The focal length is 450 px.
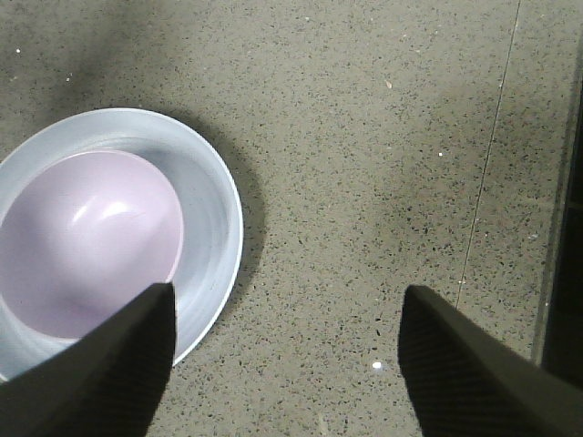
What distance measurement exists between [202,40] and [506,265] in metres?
0.336

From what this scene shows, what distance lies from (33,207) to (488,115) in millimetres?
368

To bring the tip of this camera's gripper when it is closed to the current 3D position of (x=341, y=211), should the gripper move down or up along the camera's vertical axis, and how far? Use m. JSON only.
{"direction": "up", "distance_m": 0.024}

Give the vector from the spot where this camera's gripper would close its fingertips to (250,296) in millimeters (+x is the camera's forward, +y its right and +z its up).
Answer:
(226, -31, -41)

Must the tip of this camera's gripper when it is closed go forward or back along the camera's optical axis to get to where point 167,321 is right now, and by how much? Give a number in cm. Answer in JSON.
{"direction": "back", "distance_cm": 1.9}

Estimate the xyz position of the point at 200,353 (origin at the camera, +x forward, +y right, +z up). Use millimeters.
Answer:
(335, -67, -112)

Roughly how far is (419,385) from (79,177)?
32.3 centimetres

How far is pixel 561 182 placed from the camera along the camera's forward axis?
1.157 feet

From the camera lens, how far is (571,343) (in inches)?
12.29

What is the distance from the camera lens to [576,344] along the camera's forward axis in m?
0.312

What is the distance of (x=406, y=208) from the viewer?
0.358 m

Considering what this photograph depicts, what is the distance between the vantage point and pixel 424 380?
0.318 feet

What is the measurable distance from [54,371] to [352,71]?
0.376 m

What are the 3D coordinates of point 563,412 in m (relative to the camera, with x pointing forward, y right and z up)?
(0.065, 0.039, -0.030)

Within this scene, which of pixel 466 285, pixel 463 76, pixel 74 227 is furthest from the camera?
pixel 463 76

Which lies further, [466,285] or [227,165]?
[227,165]

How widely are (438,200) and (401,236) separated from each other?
0.139 feet

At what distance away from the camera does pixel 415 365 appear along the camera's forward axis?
0.101m

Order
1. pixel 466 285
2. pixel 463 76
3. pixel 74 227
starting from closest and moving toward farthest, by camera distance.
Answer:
pixel 466 285 < pixel 74 227 < pixel 463 76

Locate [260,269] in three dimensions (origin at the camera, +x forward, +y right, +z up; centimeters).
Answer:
(35.3, -2.4, -5.1)

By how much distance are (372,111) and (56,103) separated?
0.298 m

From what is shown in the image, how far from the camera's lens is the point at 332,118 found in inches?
15.47

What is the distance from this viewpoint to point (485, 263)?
13.27 inches

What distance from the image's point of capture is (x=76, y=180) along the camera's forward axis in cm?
35.3

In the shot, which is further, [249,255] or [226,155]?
[226,155]

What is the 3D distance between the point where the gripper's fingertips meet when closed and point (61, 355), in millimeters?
58
